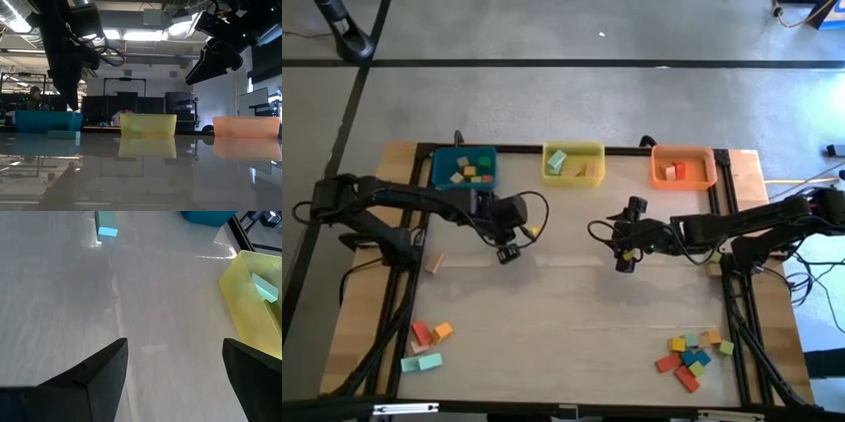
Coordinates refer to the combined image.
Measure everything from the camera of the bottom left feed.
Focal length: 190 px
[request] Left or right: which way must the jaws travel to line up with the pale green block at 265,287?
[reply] Right.
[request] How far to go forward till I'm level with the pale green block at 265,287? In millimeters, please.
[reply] 244 millimeters.
